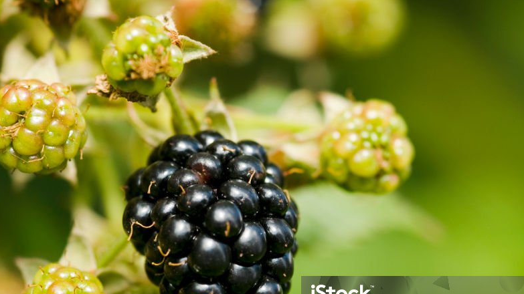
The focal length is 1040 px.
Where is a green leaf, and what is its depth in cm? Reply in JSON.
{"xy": [357, 217], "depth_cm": 14.6}
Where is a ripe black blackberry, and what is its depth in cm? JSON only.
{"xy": [214, 229], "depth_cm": 9.9}
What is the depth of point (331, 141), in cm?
11.8
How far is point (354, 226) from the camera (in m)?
0.144
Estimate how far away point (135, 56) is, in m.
0.098
